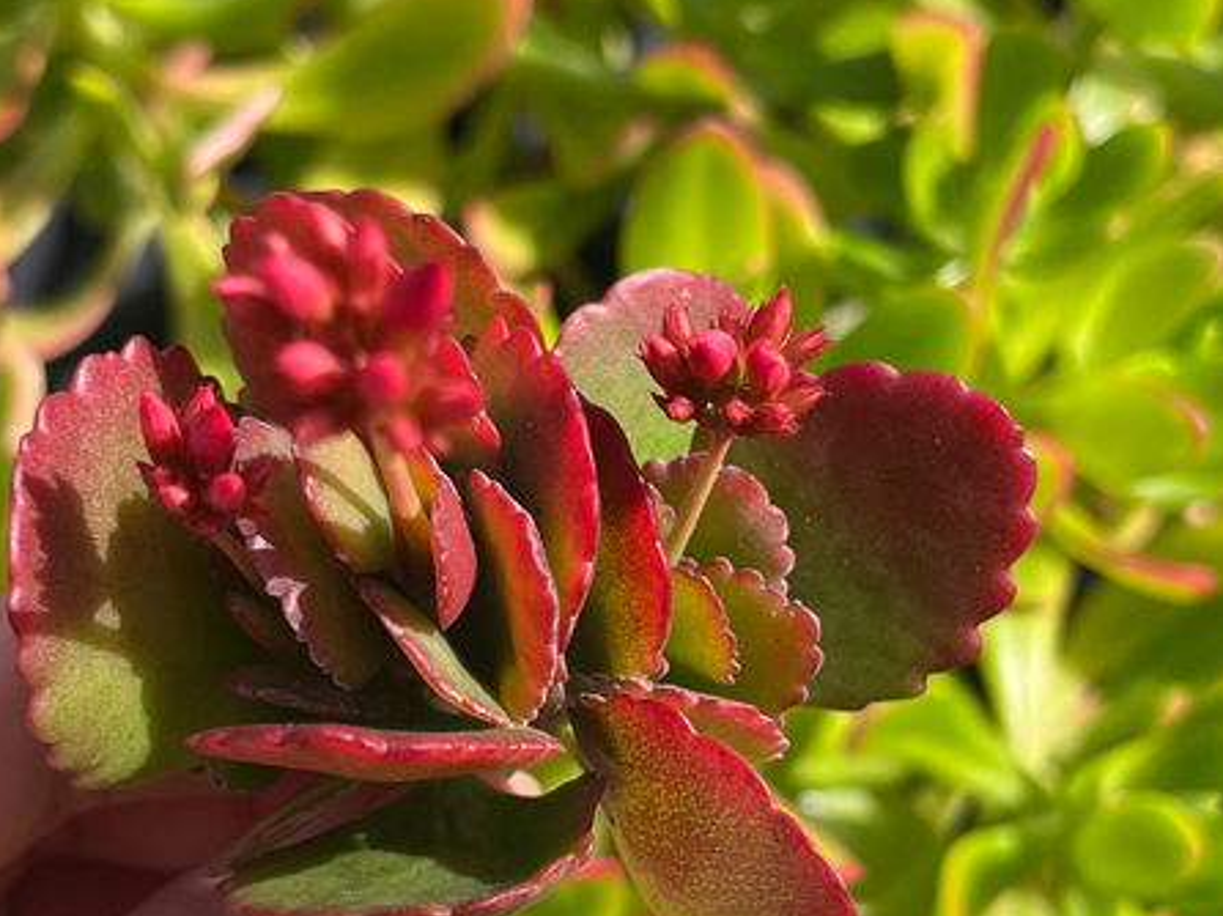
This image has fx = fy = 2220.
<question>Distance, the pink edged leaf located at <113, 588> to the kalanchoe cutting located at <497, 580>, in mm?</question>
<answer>32 mm</answer>
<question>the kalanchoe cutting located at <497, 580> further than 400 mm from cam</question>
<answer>No</answer>
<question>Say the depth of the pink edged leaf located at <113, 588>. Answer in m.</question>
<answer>0.186 m</answer>
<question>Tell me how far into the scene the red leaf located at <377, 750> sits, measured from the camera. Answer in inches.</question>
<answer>6.6 in</answer>
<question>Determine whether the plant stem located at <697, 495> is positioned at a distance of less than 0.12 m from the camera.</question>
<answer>No</answer>
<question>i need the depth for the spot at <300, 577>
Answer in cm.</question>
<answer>18.0 cm</answer>
